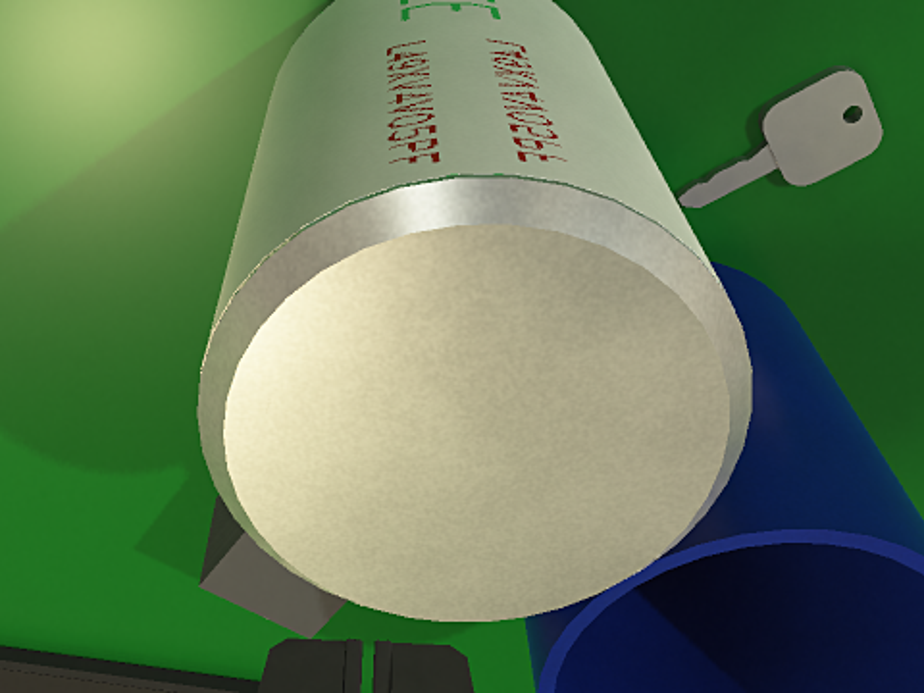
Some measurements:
- Does point (909, 16) appear on the right-hand side relative to the gripper?
- yes
- Guess how far the can is from the lens. Answer in centimeters. Roughly is fine.
- about 13cm
- How far are the gripper fingertips from the mug (centimeters)? Roughly is fine.
- about 18cm
- Is my end effector aligned on the can inside 3cm?
- yes
- What is the distance that the fingertips are from the key (centimeters)? Roughly is fine.
- about 18cm
- How far does point (399, 355) sit from the gripper fingertips (centimeters)? Roughly is fine.
- about 4cm
- Is 7cm more than the distance from the fingertips to point (359, 387)?
- yes
- Give the depth of point (909, 16) relative to the camera. Answer in centimeters. Roughly is fine.
- about 21cm
